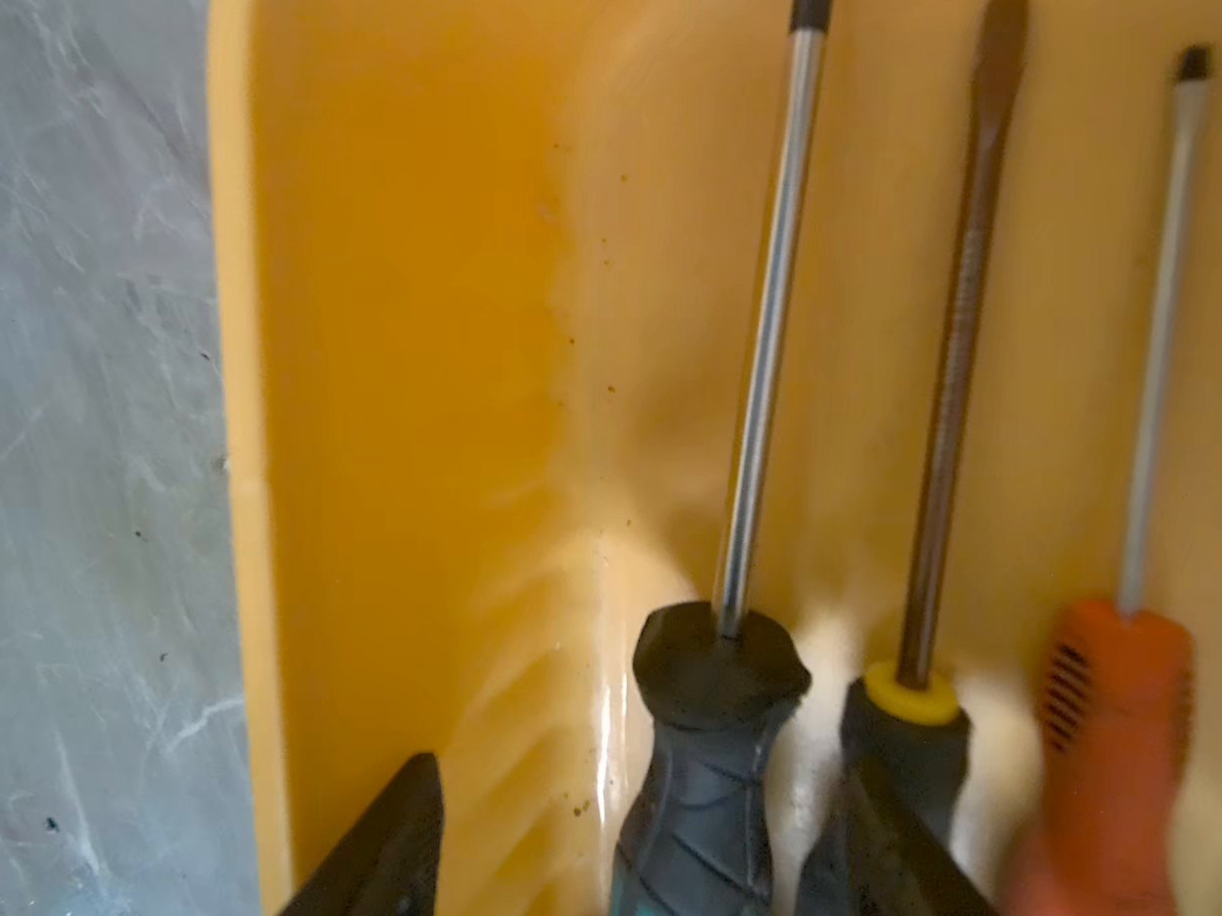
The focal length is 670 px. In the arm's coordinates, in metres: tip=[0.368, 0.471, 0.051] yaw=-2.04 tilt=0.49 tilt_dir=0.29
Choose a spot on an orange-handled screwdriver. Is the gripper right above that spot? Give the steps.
Orange-handled screwdriver: at (1120, 737)
Going straight down, the gripper lands at: (633, 757)
Error right in the image ~ 0.068 m
Error up in the image ~ 0.005 m
Image right, in the arm's axes = (cos(yaw), sin(yaw)) = (cos(-2.04), sin(-2.04)) = (-0.452, -0.892)
Image up, in the arm's axes = (-sin(yaw), cos(yaw)) = (0.892, -0.452)
Move = error right * image right + error up * image up = 0.068 * (-0.452, -0.892) + 0.005 * (0.892, -0.452) = (-0.026, -0.063) m
Goal = tip + move = (0.368, 0.471) + (-0.026, -0.063) = (0.342, 0.408) m
Distance to move = sqrt((-0.026)**2 + (-0.063)**2) = 0.068 m
Lined up (within 0.02 m)? 0.068 >= 0.02, so no
